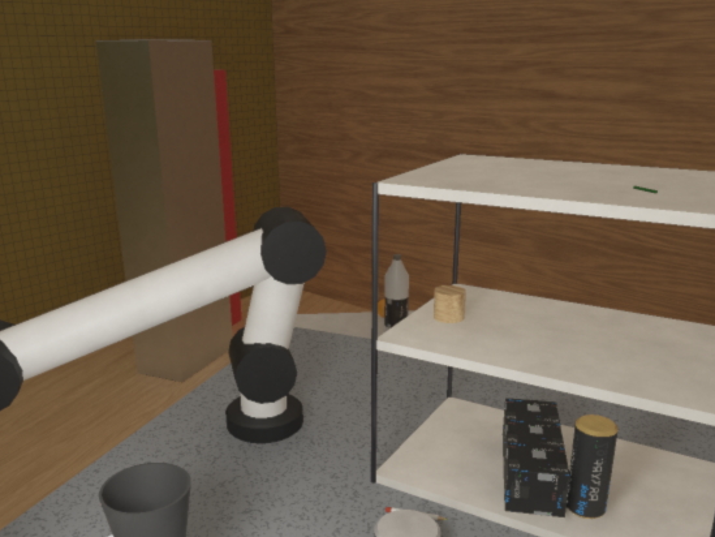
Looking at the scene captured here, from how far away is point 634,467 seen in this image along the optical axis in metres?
1.049

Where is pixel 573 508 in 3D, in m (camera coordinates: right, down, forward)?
(0.292, 0.325, 0.932)

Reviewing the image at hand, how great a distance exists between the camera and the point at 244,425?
44.48 inches

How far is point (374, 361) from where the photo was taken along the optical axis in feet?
3.187

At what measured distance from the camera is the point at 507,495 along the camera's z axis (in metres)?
0.936

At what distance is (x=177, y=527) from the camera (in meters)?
0.677

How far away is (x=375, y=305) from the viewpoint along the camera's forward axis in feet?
3.108

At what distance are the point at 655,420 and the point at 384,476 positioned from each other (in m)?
0.516

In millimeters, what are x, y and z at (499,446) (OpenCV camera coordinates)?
(226, 284, 1105)

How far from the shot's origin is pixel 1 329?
0.988m

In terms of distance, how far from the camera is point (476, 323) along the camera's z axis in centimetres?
102.3

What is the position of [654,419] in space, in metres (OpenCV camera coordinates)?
(0.518, 0.263, 1.217)

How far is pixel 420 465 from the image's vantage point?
1.050m
